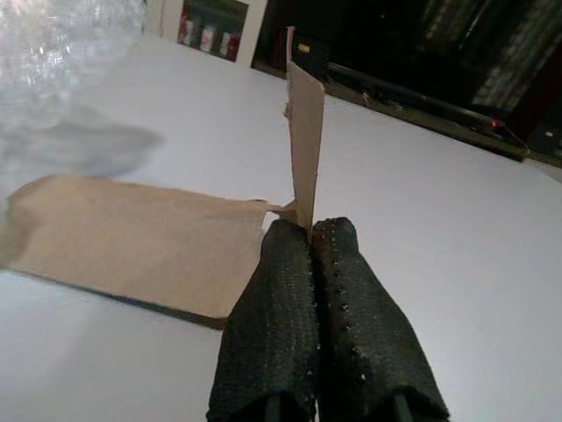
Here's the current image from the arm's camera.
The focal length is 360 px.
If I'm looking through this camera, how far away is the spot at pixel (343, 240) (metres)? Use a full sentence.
Along the camera's viewing axis, the spot at pixel (343, 240) is 0.078 metres out.
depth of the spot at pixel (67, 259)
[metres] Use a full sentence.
The range from the camera to the spot at pixel (67, 259) is 0.139 metres.
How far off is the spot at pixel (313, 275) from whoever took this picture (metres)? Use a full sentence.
The spot at pixel (313, 275) lies at roughly 0.071 metres from the camera.
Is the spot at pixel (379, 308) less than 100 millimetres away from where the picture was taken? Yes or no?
Yes.
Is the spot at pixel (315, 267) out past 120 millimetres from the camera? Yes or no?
No.
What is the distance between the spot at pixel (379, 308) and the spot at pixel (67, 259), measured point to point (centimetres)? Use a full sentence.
In the real scene, the spot at pixel (379, 308) and the spot at pixel (67, 259) are separated by 12.8 centimetres, point to point.
